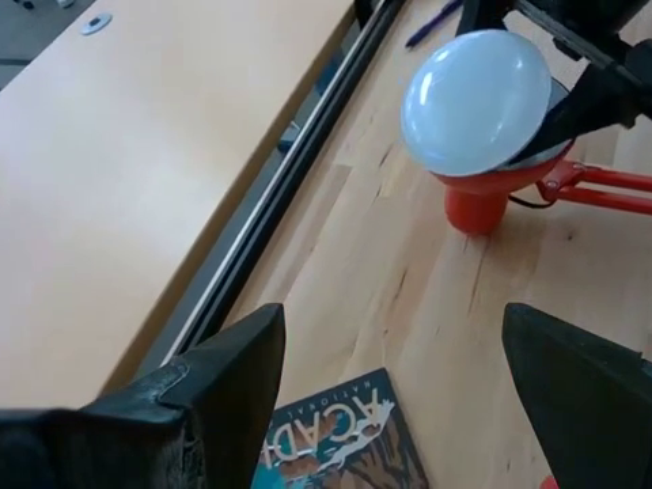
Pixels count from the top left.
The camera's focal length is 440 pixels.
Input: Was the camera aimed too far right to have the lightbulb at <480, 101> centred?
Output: no
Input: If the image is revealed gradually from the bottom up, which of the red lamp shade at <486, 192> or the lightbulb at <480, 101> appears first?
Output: the red lamp shade
